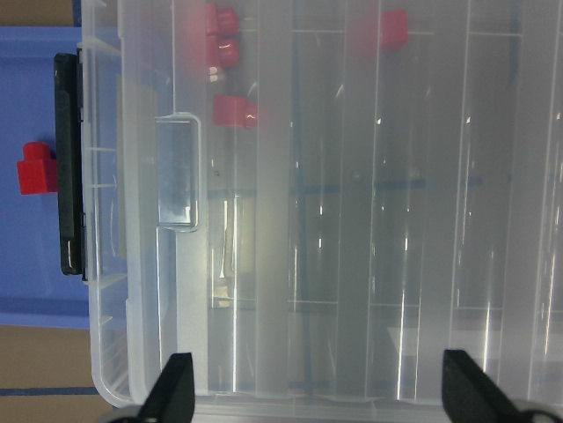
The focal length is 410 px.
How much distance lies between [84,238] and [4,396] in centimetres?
35.7

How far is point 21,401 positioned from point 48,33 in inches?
17.29

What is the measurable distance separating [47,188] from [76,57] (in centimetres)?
21.1

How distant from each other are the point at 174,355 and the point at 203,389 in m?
0.191

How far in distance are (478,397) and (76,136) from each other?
308mm

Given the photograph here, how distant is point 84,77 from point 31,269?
0.303 m

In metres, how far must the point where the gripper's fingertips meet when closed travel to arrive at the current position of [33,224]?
0.439

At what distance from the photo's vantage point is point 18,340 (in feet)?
1.619

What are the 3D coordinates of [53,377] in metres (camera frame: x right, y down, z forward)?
(-0.286, 0.205, 0.499)

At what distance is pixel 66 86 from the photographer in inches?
11.79

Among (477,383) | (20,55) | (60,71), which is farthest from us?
(20,55)

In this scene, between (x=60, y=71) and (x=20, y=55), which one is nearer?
(x=60, y=71)

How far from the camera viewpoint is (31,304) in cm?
47.9

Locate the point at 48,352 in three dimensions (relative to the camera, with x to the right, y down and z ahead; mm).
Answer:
(-288, 173, 494)

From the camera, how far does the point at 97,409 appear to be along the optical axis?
1.650 ft

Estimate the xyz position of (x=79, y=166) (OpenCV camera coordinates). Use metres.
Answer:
(-0.158, -0.034, 0.313)

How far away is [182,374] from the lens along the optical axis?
13.2 cm

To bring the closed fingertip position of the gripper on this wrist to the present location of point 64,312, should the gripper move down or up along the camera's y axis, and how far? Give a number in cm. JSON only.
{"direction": "down", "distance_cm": 5.9}

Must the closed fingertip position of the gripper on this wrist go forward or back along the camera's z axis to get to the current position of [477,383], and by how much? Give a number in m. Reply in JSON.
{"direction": "back", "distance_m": 0.040}

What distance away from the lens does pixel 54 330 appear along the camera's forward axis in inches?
19.24

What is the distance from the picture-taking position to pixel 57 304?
479 mm

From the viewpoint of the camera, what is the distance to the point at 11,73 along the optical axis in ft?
1.489

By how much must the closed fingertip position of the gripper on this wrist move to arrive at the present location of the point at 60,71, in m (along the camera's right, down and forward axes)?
(-0.177, -0.160, 0.137)

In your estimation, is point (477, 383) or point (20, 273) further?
point (20, 273)

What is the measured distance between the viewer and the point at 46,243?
0.475m

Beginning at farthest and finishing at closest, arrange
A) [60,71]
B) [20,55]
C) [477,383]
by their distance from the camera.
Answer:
[20,55], [60,71], [477,383]

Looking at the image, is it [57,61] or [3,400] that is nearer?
[57,61]
